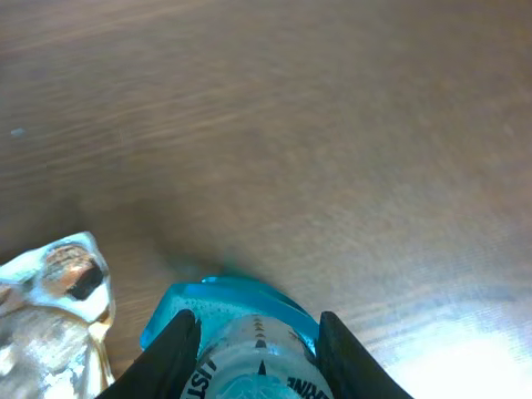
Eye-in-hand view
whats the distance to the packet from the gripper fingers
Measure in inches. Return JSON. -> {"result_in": 7.4}
